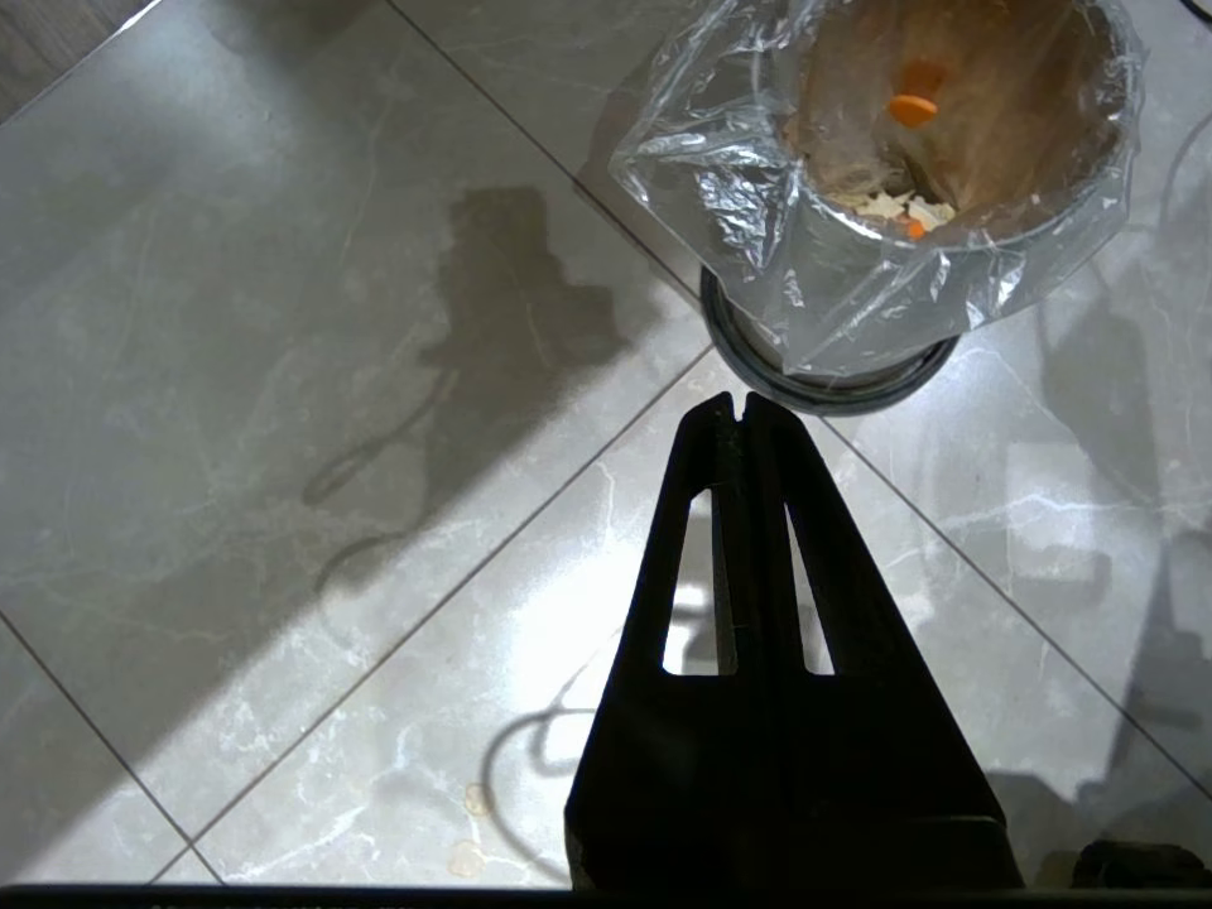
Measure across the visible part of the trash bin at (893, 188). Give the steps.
Real size ≈ 25.2 cm
Edge pixels: (623, 188), (1129, 188)
Size in the image = 1129 − 623 = 506 px
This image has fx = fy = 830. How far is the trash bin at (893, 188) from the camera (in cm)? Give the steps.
Distance from the camera = focal length × real size ÷ size in the image = 830 × 25.2 ÷ 506 = 41.3 cm
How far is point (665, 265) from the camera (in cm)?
72.6
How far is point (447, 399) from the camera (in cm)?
70.6
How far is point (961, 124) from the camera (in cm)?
57.0
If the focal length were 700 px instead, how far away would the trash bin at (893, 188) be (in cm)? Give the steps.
Distance from the camera = focal length × real size ÷ size in the image = 700 × 25.2 ÷ 506 = 34.9 cm
